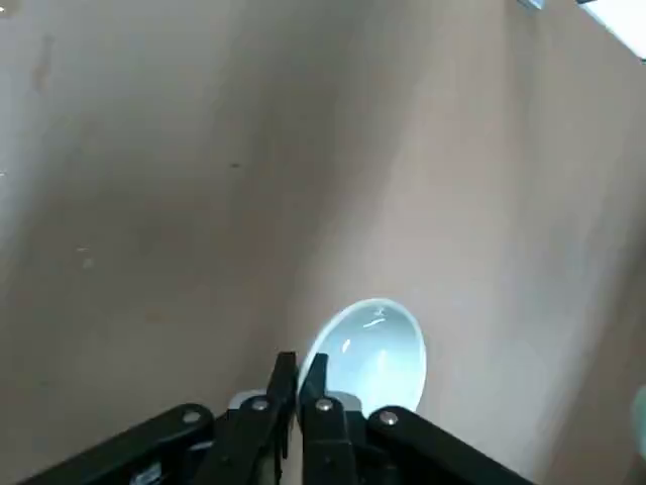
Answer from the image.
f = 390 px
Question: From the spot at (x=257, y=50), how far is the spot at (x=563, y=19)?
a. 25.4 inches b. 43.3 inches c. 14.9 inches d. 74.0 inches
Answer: c

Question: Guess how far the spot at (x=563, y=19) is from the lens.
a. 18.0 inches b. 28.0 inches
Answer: a

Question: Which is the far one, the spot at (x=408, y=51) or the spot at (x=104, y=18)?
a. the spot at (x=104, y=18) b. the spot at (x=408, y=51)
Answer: b

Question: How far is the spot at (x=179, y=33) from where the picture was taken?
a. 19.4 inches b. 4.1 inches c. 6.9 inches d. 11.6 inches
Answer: d

